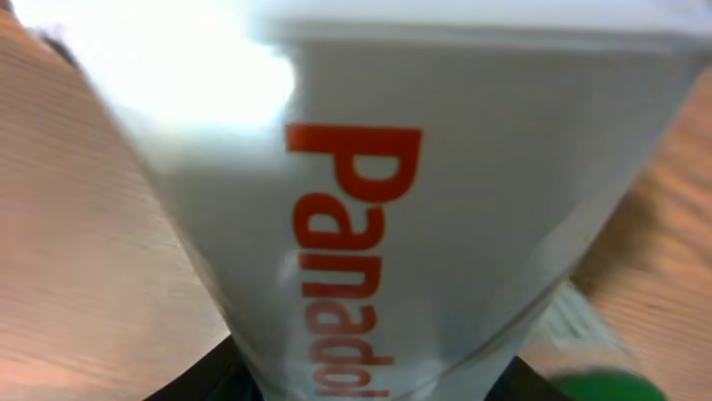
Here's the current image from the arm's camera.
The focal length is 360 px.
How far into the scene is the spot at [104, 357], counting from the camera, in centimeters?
20.6
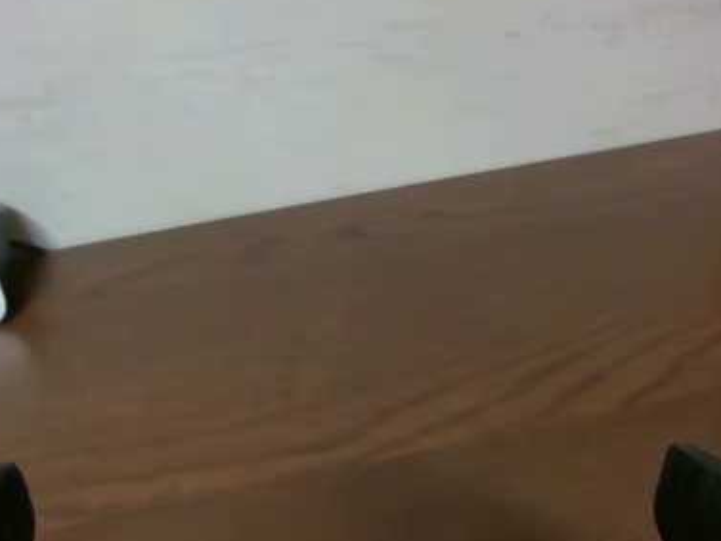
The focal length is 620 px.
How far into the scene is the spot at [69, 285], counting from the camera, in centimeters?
51.3
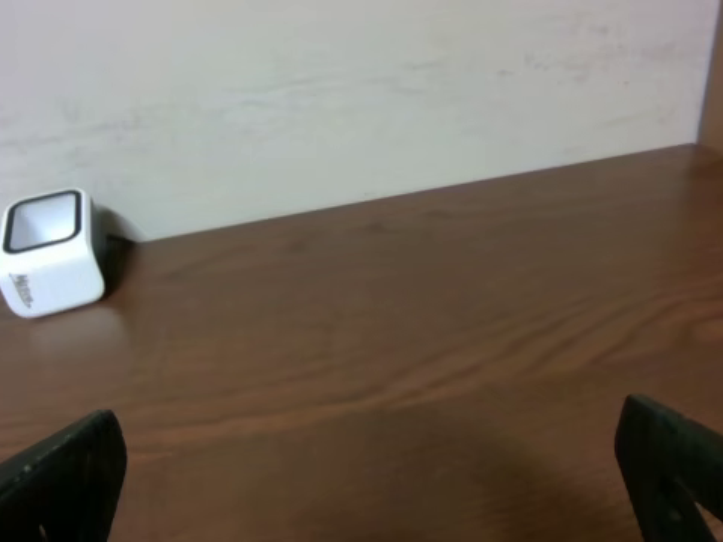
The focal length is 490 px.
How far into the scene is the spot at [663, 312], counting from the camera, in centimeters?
36.4
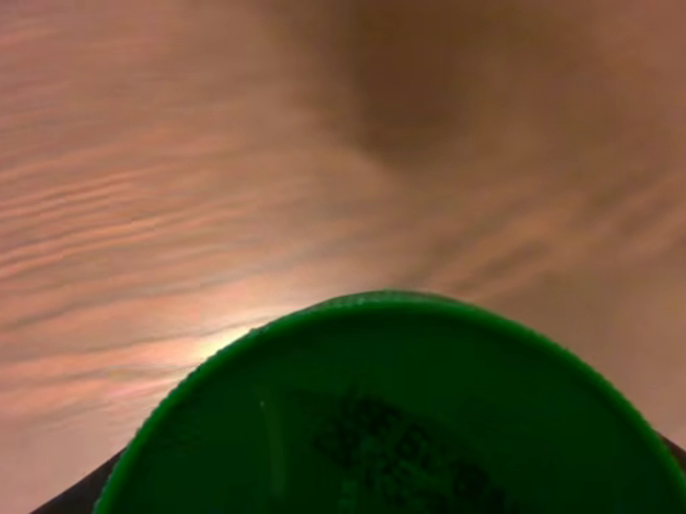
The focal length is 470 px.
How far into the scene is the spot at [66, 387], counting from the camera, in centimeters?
26.1
